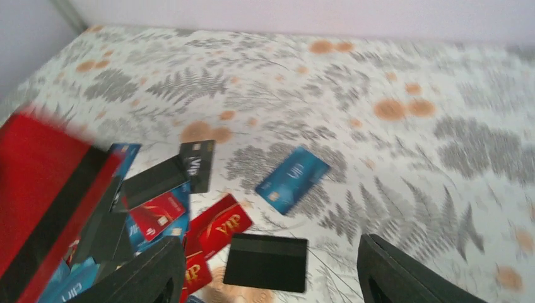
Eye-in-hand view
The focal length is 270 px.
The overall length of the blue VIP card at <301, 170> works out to 8.3 centimeters.
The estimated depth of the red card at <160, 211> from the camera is 33.6 centimeters.
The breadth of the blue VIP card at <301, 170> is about 4.9 centimeters.
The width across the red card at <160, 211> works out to 5.5 centimeters.
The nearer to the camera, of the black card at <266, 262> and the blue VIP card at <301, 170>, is the black card.
